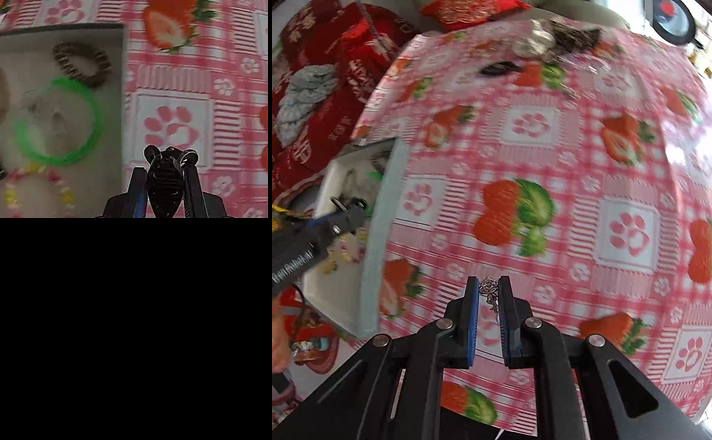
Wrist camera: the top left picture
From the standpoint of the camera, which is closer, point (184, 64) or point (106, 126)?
point (106, 126)

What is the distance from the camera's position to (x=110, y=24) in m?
0.222

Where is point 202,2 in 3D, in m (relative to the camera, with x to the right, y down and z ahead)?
(0.075, -0.123, 0.268)

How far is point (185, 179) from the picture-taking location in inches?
4.21

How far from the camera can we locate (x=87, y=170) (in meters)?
0.207

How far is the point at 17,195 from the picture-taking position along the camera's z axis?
20.0 cm

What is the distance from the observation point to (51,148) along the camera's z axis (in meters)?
0.213

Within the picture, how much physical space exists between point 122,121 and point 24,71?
12.5cm

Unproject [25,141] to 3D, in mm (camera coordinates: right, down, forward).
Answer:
(-99, 29, 216)

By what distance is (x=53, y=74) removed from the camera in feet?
0.784

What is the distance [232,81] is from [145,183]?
0.555 ft

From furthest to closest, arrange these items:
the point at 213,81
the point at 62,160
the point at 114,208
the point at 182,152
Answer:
the point at 213,81 > the point at 62,160 > the point at 182,152 > the point at 114,208

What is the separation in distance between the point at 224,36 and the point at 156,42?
73 mm

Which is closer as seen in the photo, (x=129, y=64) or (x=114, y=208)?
(x=114, y=208)

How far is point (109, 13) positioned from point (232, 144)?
187mm

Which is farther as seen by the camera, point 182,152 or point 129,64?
point 129,64

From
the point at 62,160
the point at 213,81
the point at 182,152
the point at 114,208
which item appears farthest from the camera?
the point at 213,81

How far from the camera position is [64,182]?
20.3cm

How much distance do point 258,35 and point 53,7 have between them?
0.239 m

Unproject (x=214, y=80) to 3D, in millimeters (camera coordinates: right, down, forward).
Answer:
(77, -28, 235)

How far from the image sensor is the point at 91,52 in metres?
0.234

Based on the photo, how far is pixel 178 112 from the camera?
0.227m

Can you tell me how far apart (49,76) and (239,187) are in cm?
20.4
